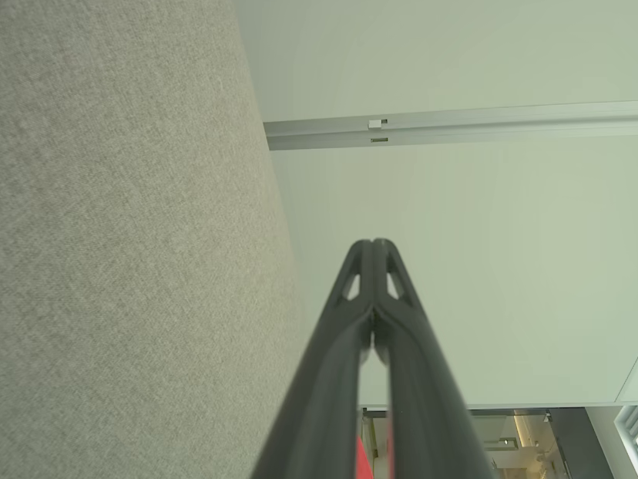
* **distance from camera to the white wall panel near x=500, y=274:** 90.6 cm
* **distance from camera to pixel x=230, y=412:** 31.3 cm
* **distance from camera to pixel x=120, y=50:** 20.1 cm
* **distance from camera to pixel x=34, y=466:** 16.2 cm
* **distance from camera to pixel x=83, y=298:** 18.3 cm
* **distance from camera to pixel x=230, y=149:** 32.1 cm
